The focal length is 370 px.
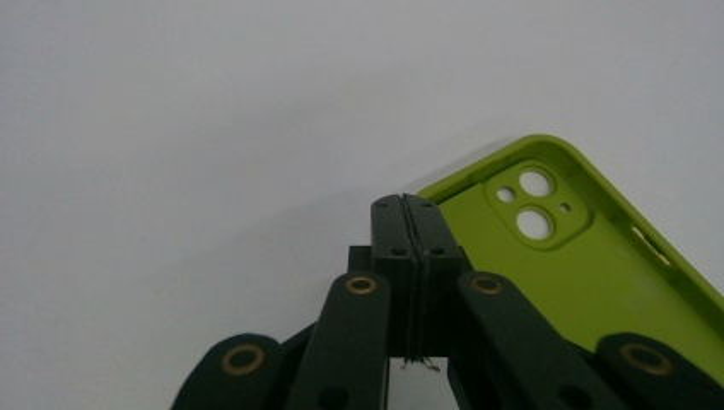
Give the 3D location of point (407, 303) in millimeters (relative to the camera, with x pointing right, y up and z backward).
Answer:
(8, -18, -67)

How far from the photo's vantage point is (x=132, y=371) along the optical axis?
0.11 m

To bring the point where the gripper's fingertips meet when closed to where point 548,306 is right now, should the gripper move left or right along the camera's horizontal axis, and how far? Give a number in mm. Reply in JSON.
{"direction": "right", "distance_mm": 52}

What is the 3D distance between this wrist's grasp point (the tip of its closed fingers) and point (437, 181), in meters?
0.04

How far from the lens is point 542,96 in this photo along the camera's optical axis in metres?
0.17

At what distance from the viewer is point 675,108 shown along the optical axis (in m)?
0.17

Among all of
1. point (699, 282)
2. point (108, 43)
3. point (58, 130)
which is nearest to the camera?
point (699, 282)

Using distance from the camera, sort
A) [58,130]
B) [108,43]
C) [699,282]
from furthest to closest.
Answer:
[108,43] → [58,130] → [699,282]

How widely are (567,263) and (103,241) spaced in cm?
16.1

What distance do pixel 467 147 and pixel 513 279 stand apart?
2.23 inches

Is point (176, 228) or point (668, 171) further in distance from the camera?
point (668, 171)

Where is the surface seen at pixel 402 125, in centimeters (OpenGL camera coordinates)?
(1.7, 3.4, -15.7)

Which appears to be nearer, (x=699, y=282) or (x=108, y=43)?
(x=699, y=282)

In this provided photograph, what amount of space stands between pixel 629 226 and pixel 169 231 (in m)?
0.16

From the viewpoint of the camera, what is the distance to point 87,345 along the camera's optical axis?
11.2 centimetres

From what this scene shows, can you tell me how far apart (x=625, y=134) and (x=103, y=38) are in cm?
24.3

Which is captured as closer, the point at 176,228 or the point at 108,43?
the point at 176,228

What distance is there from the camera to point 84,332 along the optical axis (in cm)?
11.3

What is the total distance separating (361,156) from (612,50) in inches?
5.69

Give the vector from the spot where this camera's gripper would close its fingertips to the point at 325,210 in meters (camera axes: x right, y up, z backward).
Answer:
(-0.023, 0.005, -0.023)

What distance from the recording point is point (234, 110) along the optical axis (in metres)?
0.16

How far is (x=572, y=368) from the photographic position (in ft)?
0.15

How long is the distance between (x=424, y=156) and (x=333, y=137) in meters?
0.04

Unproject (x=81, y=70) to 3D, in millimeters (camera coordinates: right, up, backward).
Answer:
(-126, 60, -164)

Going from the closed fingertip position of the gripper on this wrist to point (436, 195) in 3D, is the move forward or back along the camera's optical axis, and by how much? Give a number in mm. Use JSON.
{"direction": "forward", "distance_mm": 24}

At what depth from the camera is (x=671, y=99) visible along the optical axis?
0.17 m

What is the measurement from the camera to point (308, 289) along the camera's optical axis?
0.403 ft
